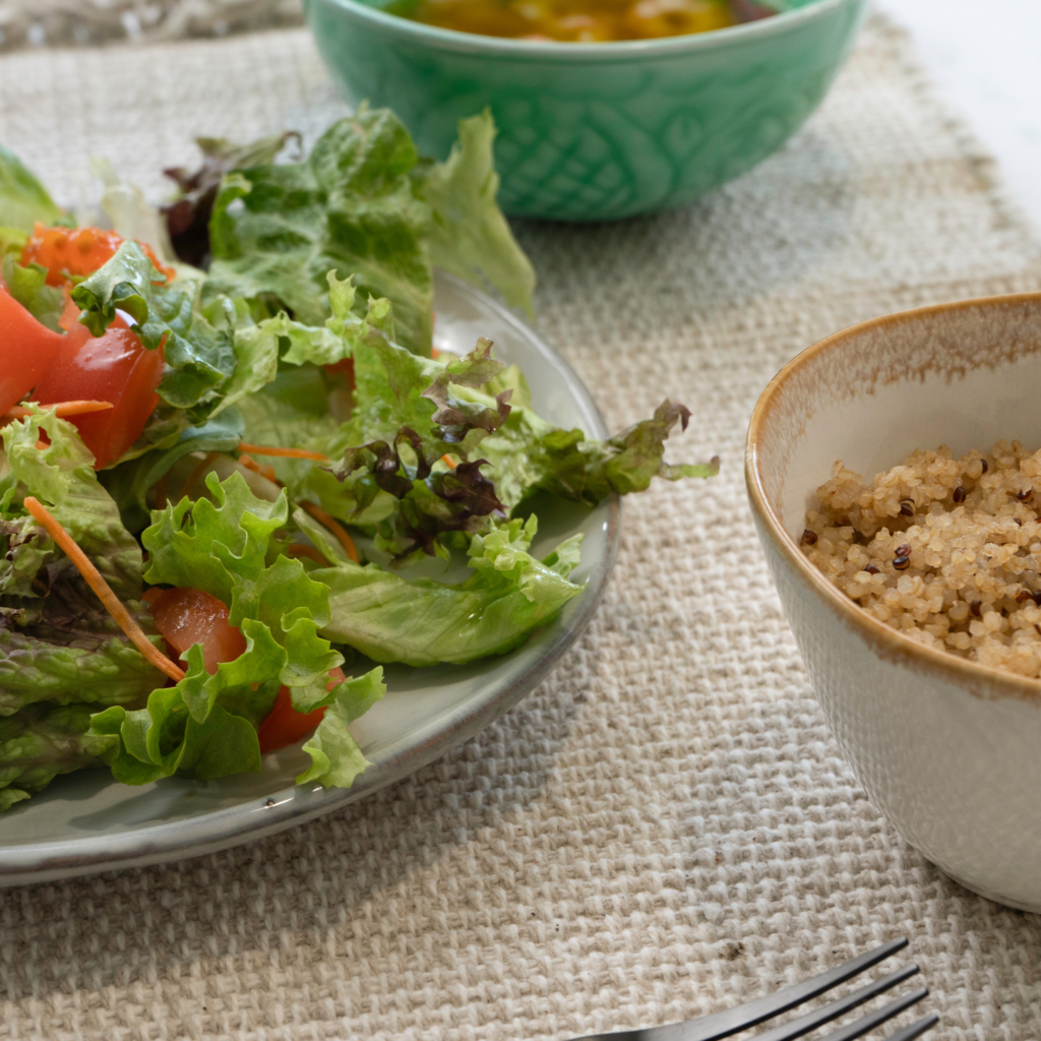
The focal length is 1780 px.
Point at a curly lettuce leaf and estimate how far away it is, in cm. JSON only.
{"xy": [265, 623], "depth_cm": 32.9}
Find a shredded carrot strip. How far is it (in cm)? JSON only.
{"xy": [102, 590], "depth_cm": 32.9}
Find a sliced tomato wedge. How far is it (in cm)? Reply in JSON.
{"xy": [77, 252], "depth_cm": 37.9}
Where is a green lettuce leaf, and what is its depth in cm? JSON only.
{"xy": [365, 224], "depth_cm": 40.7}
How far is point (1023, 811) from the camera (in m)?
0.28
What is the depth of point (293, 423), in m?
0.39
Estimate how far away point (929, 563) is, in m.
0.31
